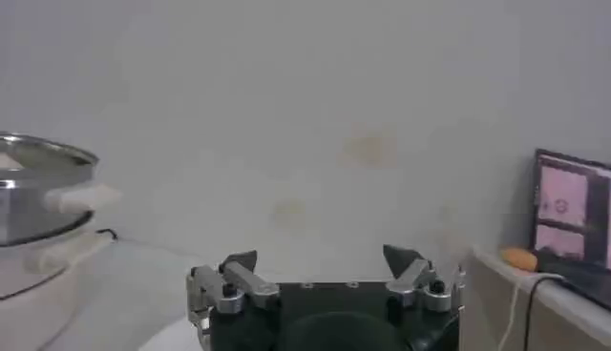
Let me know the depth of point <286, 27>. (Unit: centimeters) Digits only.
64.7
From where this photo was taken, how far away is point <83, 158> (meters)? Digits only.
0.440
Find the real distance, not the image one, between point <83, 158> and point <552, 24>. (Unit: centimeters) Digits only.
90.5
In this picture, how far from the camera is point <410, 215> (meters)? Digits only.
0.708
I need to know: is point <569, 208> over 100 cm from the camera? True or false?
False
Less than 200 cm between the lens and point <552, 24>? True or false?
True
